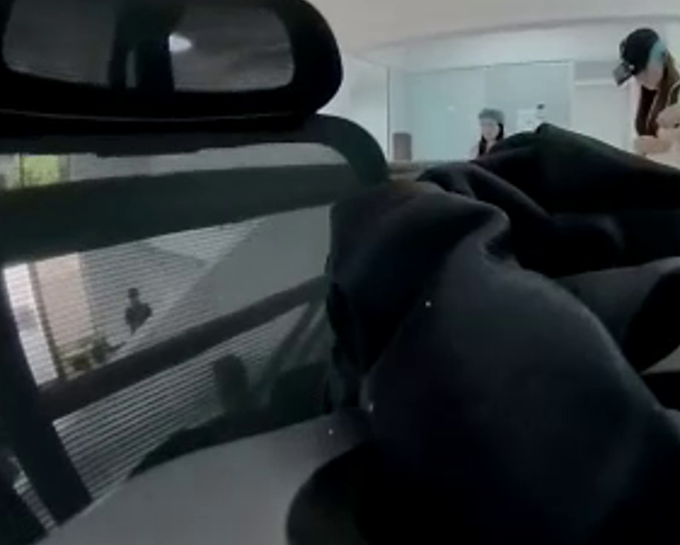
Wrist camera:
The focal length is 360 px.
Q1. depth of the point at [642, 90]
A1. ~0.92m.

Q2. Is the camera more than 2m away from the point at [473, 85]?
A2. Yes.

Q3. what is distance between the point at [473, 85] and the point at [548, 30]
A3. ~1.75m.

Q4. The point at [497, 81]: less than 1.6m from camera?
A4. No.

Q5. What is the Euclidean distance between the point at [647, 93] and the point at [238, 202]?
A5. ~1.43m.

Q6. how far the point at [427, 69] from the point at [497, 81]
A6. ~0.98m.

